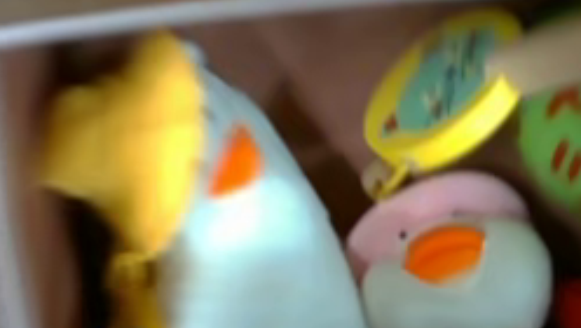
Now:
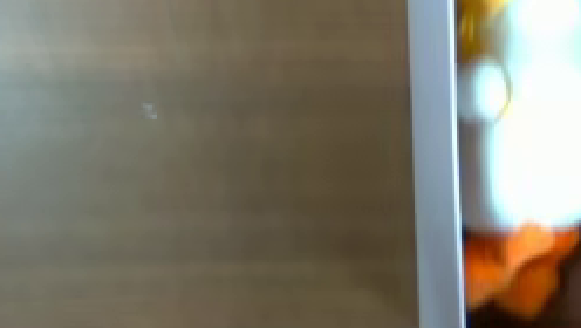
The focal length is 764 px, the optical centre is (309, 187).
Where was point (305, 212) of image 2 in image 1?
out of view
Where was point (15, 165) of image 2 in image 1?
out of view
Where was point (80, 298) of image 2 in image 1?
out of view
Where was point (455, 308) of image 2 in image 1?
out of view
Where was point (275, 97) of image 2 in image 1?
out of view
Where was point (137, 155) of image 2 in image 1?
out of view
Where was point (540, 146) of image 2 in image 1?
out of view
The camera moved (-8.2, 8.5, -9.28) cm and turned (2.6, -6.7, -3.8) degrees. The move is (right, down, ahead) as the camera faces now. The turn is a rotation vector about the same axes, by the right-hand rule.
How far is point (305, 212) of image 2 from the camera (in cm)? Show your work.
Match in image 1: out of view, so can't triangulate
Depth ≈ 33.6 cm
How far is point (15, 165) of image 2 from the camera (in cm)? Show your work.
Match in image 1: out of view, so can't triangulate
Depth ≈ 33.1 cm
